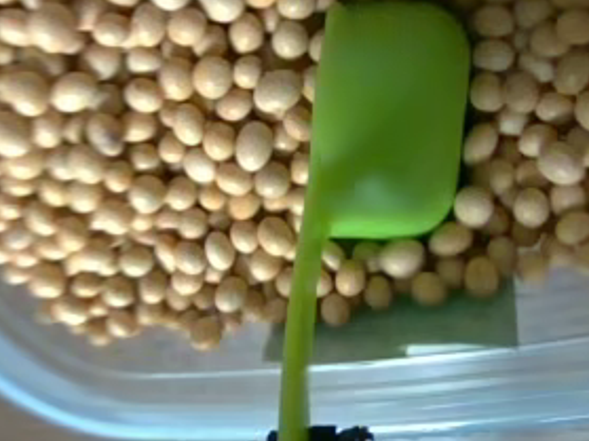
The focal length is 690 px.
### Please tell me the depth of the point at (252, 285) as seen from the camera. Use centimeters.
Around 13.3 cm.

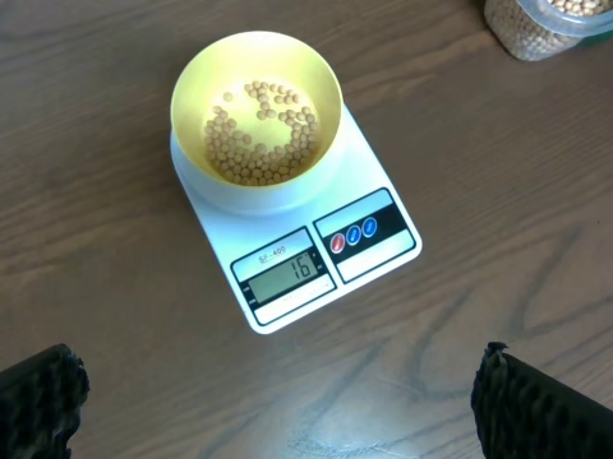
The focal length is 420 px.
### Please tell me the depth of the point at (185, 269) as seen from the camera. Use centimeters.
Around 33.7 cm.

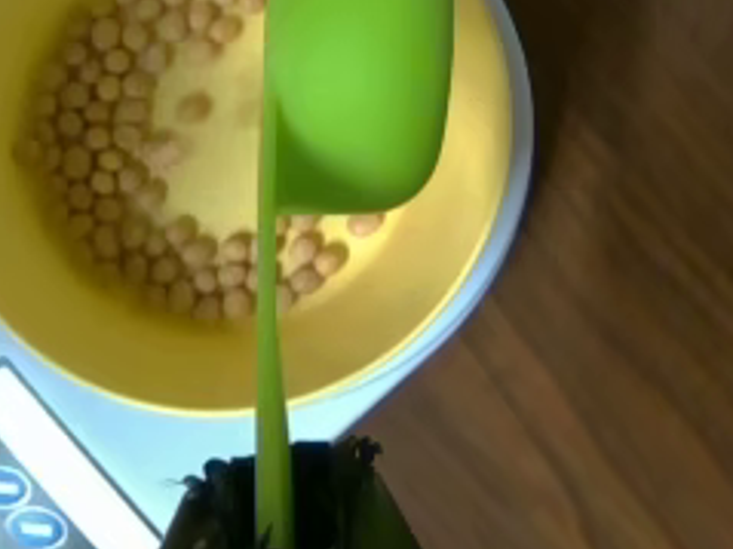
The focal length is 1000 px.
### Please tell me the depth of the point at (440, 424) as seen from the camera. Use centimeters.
Around 29.2 cm.

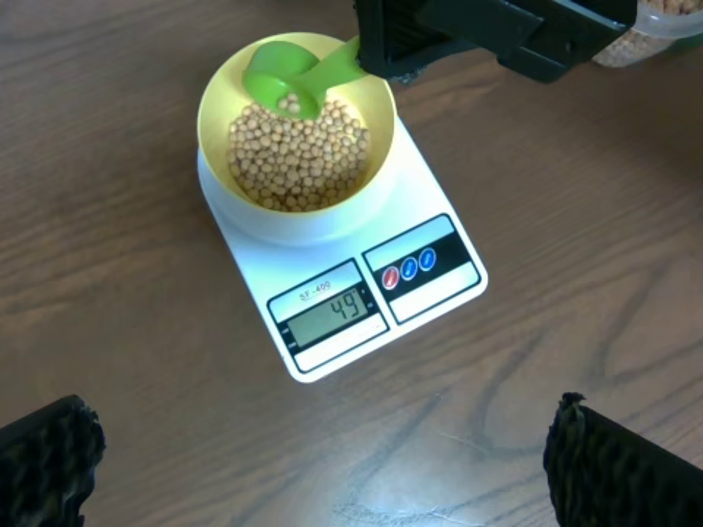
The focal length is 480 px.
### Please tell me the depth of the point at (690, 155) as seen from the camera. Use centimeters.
Around 38.0 cm.

